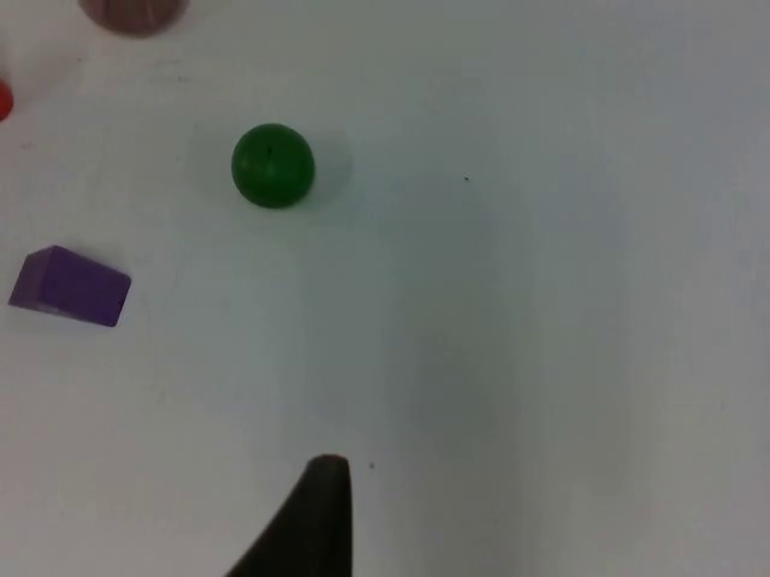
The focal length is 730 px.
If you stood where the camera is, facing the same way, which way, left or right, would you turn your head to look straight at the purple block at (63, 283)?
[A] left [B] right
[A] left
If the ball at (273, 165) were exchanged with the purple block at (63, 283), would the ball have to travel rightward in the camera's view?
[A] yes [B] no
[B] no
